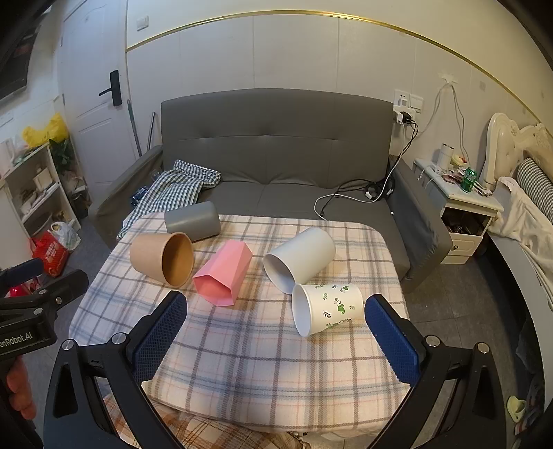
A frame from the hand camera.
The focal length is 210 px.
Q1. distance the spot at pixel (292, 307) and the spot at pixel (151, 208)
Measure in mm.
A1. 757 millimeters

Q2. Compare the depth of the spot at pixel (343, 169) and the spot at pixel (99, 296); which is closer to the camera?
A2. the spot at pixel (99, 296)

Q3. The spot at pixel (173, 303) and the spot at pixel (156, 167): how much farther off is the second one (mm)?
A3. 909 millimeters

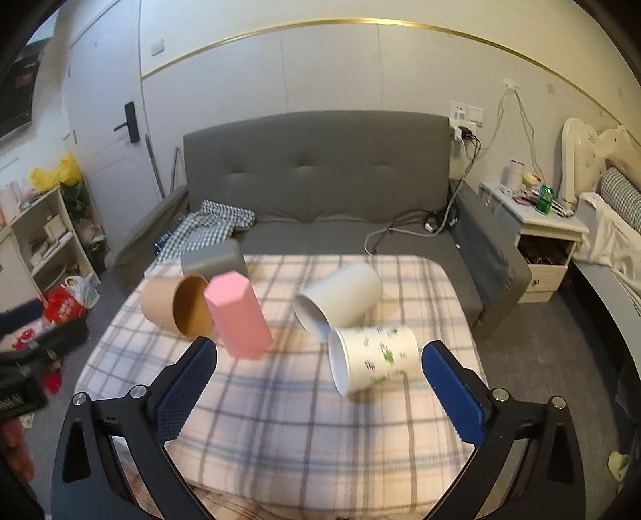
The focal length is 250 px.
Q4. distance the spot at pixel (265, 241) and the spot at pixel (170, 243)
Measure in mm.
A4. 372 millimeters

Q5. Compare the depth of the spot at pixel (145, 373) and the spot at pixel (170, 243); which is closer to the camera?
A5. the spot at pixel (145, 373)

Q6. The spot at pixel (347, 167) and the spot at pixel (115, 220): how much farther off is the second one (mm)?
A6. 439 millimeters

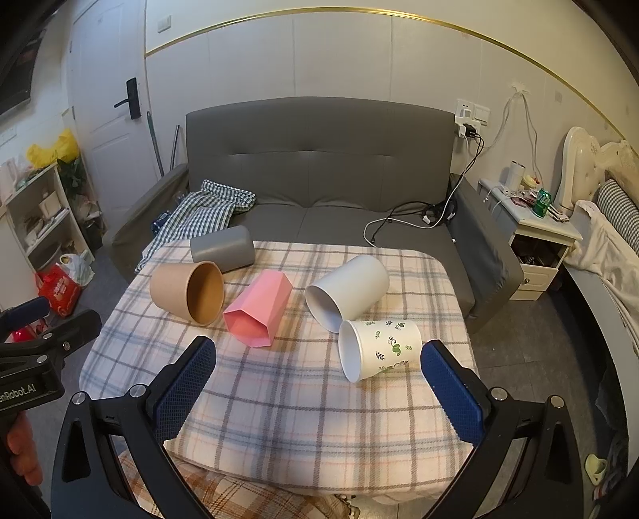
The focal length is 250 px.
Q7. distance the spot at pixel (486, 367) and the spot at pixel (343, 286)
Measure in mm.
A7. 837 millimeters

Q8. Compare the depth of the spot at pixel (142, 363) and the spot at pixel (431, 198); which is closer to the camera?
A8. the spot at pixel (142, 363)

Q9. The spot at pixel (391, 286) and the spot at pixel (521, 185): how much farther off is the second one (mm)?
A9. 469 millimeters

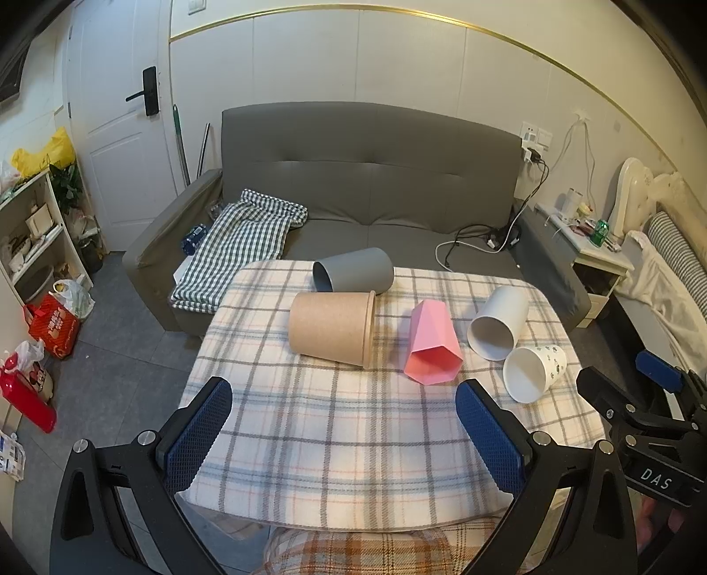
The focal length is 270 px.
Q10. distance the spot at pixel (168, 426) and the spot at pixel (166, 340)
Measure in mm.
A10. 1099 millimeters

Q11. Compare the depth of the spot at pixel (374, 138) and the spot at pixel (168, 426); which is closer to the camera?
A11. the spot at pixel (168, 426)

Q12. The spot at pixel (321, 497) and the spot at pixel (427, 84): how much farther off is the second one (mm)?
A12. 511 millimeters

